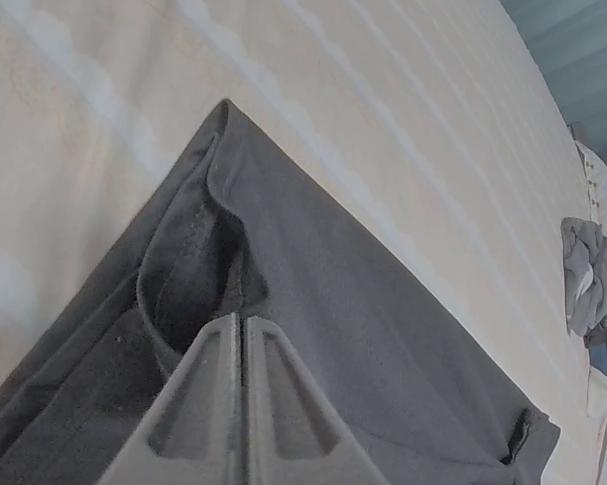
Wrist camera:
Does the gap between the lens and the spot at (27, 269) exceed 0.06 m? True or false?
True

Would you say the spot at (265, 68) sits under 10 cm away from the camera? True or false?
False

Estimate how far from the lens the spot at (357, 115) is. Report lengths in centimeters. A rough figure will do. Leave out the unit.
22

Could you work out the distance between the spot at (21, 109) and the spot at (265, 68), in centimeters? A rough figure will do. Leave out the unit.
13

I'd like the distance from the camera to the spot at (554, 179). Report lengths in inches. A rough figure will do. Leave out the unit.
26

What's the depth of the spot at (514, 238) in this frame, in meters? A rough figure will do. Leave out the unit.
0.40

